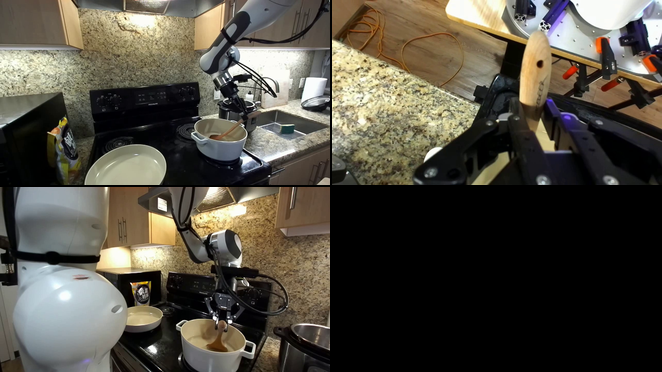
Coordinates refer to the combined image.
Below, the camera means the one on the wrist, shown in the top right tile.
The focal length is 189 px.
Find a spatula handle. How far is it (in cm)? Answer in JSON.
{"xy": [536, 72], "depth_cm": 14.2}
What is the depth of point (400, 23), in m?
1.420
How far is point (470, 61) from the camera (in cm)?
139.2
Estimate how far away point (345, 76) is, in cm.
41.0
